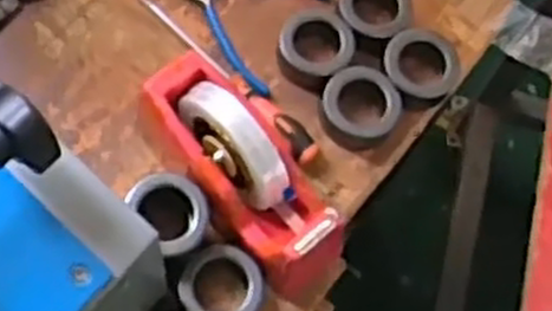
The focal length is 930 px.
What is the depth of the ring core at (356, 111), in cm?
84.9
